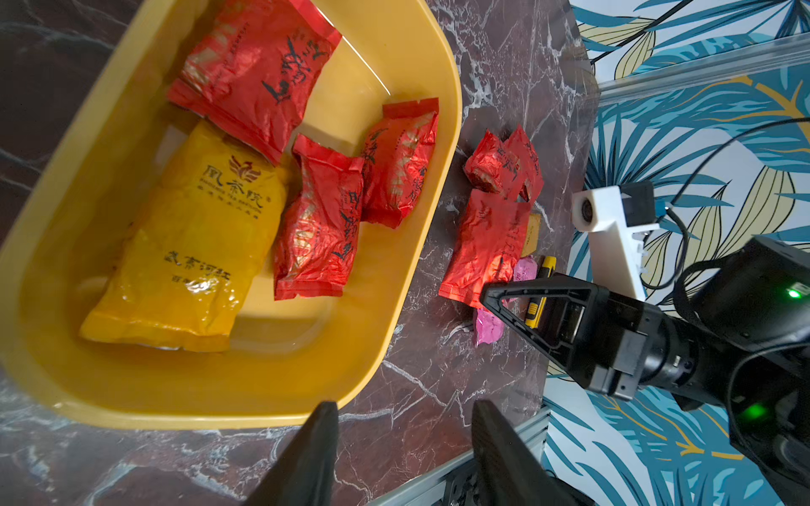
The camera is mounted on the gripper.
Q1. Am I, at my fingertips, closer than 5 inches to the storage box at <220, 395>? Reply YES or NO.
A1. YES

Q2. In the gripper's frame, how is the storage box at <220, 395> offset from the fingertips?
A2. 3.5 inches left; 1.3 inches down; 1.2 inches forward

